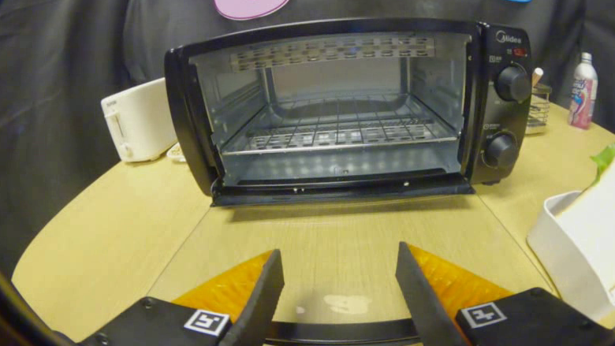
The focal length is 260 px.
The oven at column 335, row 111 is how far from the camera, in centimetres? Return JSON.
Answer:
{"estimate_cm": 42}
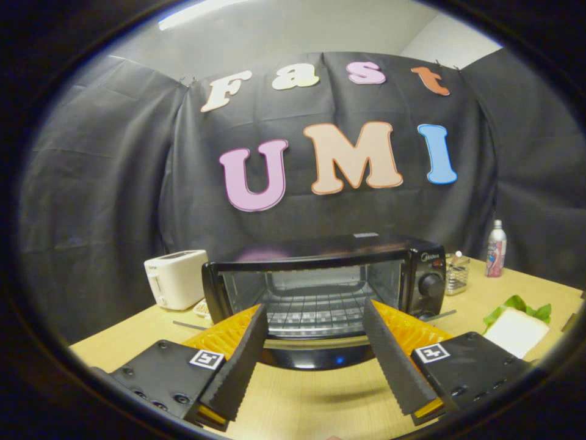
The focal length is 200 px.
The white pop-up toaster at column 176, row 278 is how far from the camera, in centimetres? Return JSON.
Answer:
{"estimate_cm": 46}
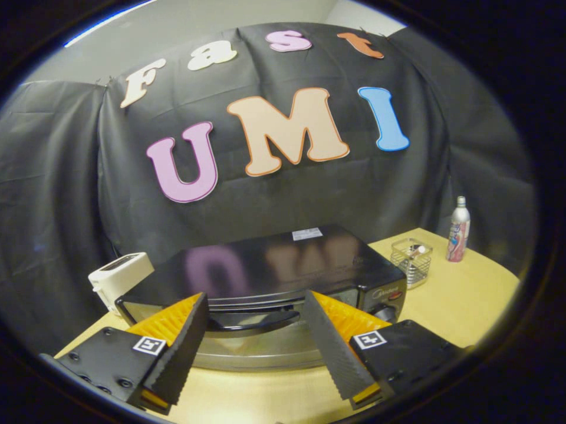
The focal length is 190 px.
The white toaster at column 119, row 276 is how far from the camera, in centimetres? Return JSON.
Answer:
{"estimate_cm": 34}
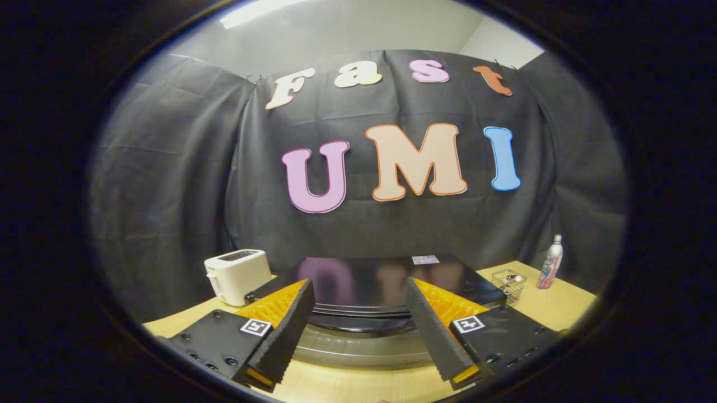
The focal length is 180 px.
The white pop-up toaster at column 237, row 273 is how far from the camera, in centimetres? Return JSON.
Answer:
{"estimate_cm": 40}
